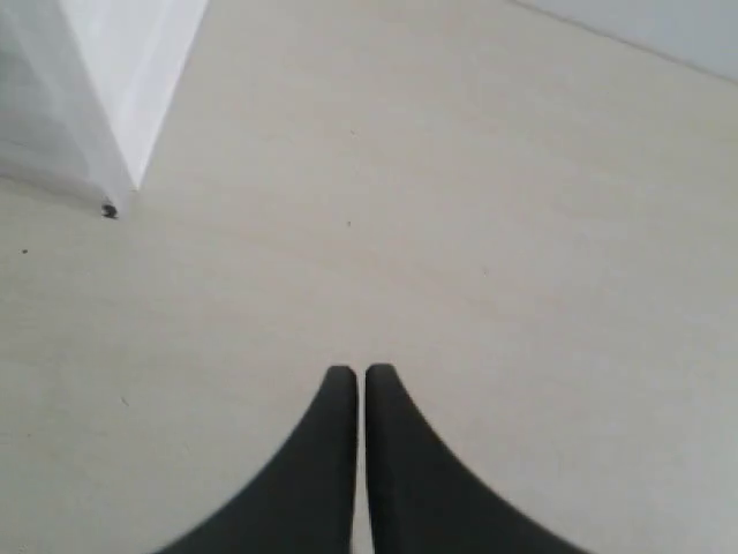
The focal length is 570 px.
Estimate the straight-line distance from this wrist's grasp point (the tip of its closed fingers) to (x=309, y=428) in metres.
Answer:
0.033

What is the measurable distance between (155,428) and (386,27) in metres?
0.318

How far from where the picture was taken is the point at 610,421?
39.6cm

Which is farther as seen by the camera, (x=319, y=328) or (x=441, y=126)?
(x=441, y=126)

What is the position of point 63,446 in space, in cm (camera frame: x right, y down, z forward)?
(-16.8, 10.7, 31.9)

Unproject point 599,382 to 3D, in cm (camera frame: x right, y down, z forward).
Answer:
(16.2, 9.1, 40.1)

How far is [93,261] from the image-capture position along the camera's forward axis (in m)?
0.343

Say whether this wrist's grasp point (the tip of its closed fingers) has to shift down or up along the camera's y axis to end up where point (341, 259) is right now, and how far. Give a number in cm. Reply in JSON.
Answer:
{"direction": "up", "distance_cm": 2.8}

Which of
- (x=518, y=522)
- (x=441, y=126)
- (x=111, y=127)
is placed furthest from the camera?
(x=441, y=126)

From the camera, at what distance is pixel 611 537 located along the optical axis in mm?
376

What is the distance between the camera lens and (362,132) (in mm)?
403

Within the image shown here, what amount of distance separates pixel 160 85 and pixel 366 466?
0.290 meters

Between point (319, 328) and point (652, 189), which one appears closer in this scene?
point (319, 328)

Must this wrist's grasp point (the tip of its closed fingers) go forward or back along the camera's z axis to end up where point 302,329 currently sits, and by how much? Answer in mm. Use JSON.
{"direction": "forward", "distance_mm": 242}

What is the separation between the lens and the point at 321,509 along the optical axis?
0.222 ft

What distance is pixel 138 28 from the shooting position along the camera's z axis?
25.4 cm

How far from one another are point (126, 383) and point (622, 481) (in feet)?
1.070

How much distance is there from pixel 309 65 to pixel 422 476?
37.0cm

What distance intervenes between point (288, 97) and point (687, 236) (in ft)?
1.061

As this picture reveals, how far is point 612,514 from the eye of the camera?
381mm

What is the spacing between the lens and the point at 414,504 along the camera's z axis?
2.71 inches

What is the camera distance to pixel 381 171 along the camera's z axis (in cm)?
40.0

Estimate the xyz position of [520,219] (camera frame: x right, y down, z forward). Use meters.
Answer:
(0.112, -0.024, 0.417)

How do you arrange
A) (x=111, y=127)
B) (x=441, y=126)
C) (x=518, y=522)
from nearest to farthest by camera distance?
(x=518, y=522) < (x=111, y=127) < (x=441, y=126)

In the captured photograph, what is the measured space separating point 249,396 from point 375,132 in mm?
199

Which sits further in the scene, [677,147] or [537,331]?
[677,147]

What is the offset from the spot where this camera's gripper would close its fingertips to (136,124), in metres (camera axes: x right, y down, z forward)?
(-0.119, -0.099, 0.177)
